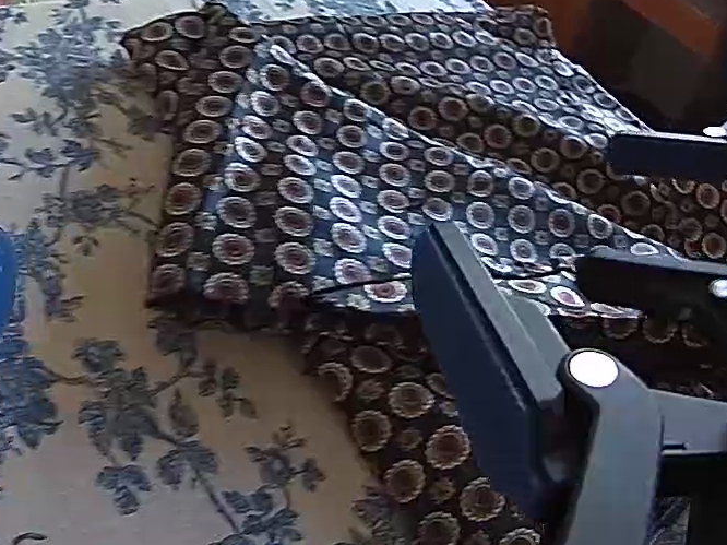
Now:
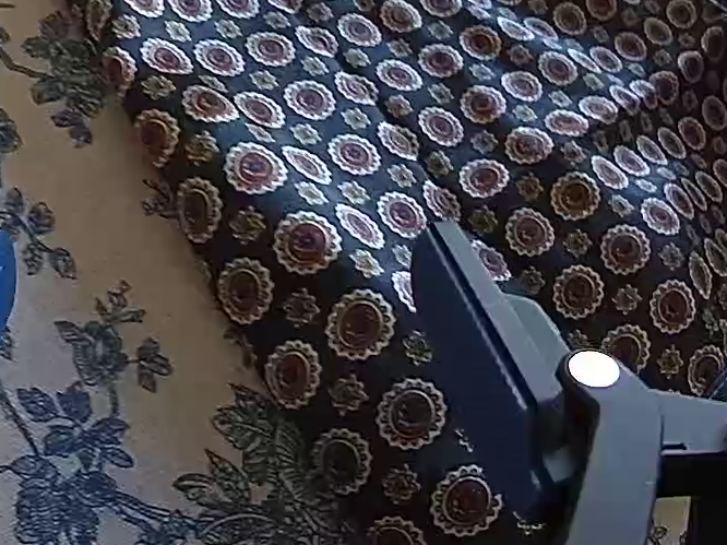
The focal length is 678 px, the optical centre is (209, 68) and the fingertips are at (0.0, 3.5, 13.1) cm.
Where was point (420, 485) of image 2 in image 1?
[489, 542]
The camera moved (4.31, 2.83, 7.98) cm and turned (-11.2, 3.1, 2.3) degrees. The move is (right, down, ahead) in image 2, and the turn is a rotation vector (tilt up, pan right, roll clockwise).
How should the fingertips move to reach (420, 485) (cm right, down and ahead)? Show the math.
Same point in image 1: (489, 542)
Lens distortion: too large to triangulate
Estimated depth ≈ 11.7 cm
Right of the camera ≈ 4.4 cm
Down from the camera ≈ 8.7 cm
Offset = (right, down, depth) - fingertips = (4.4, 8.7, 11.7) - (0.0, 3.5, 13.1) = (4.4, 5.2, -1.4) cm
Between the fingers? no
